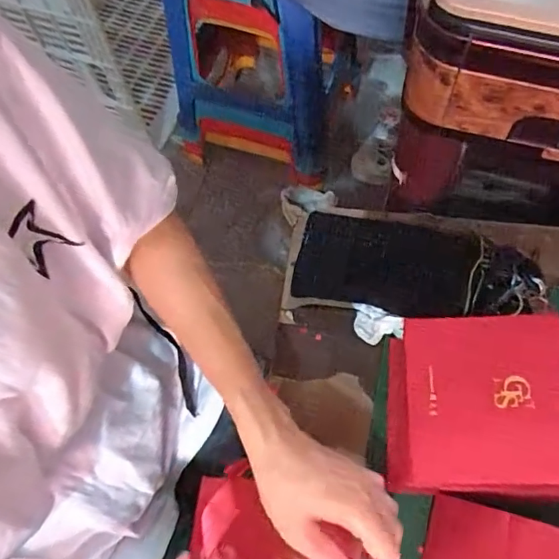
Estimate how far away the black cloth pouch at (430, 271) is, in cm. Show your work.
Edge pixels: (289, 261), (544, 279)
Physical span ≈ 26.6 cm
Span in pixels = √((544 - 289)² + (279 - 261)²) = 256 px
Focal length ≈ 490 px
Distance = focal length · physical span / span in pixels = 490 · 26.6 / 256 = 50.9 cm
